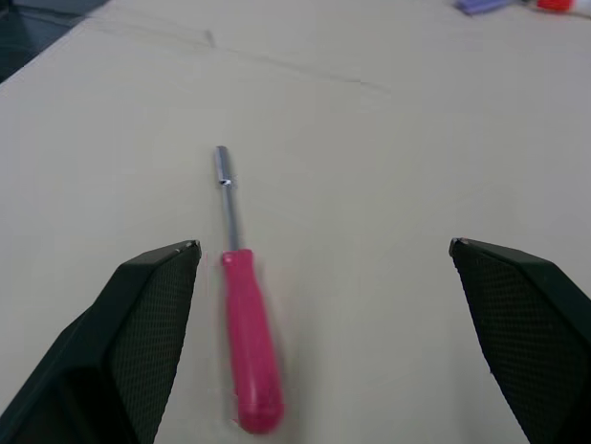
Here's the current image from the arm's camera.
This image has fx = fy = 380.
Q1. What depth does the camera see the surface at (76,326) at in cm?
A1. 6.3 cm

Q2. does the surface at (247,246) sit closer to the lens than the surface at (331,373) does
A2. No

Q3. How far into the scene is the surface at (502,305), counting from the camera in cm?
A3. 7.8 cm

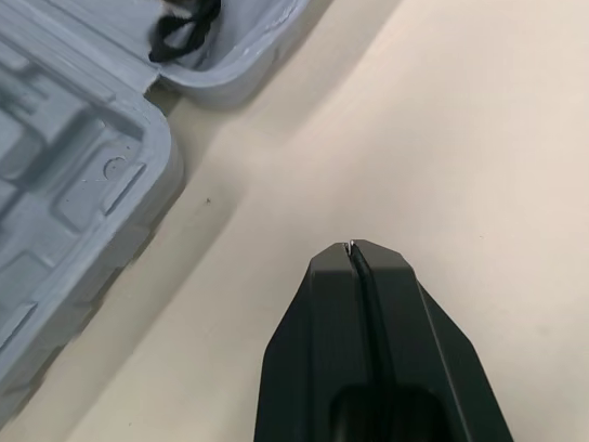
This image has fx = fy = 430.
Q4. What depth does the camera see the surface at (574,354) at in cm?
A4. 10.9 cm

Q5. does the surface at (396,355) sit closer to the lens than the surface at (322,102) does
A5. Yes

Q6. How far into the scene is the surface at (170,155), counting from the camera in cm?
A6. 11.7 cm

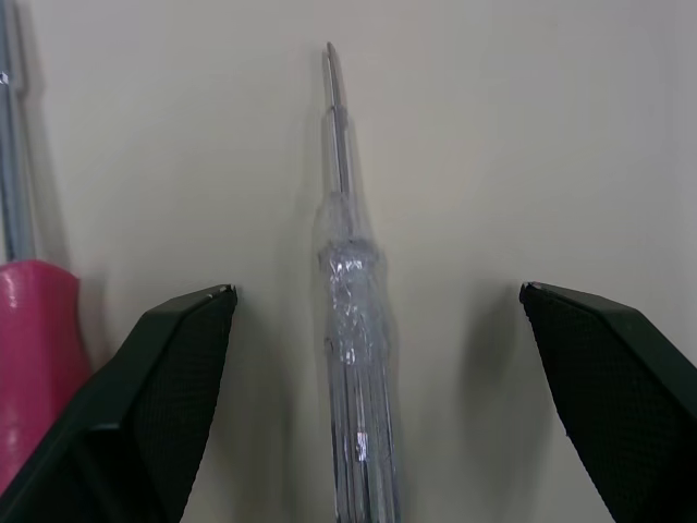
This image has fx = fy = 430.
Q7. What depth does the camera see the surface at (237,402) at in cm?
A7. 10.0 cm

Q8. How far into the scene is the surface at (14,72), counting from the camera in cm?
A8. 11.8 cm

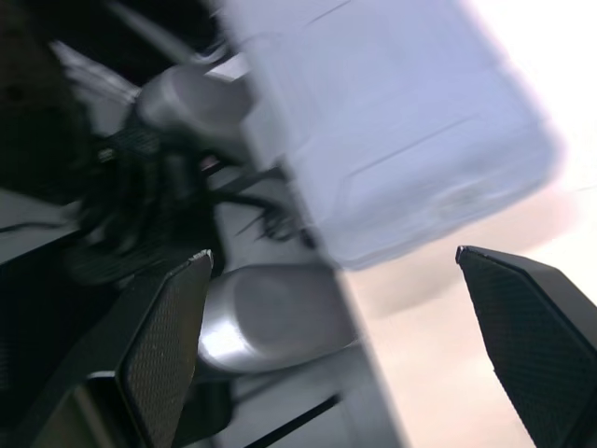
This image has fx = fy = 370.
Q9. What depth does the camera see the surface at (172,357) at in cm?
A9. 7.3 cm

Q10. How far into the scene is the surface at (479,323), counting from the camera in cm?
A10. 9.4 cm

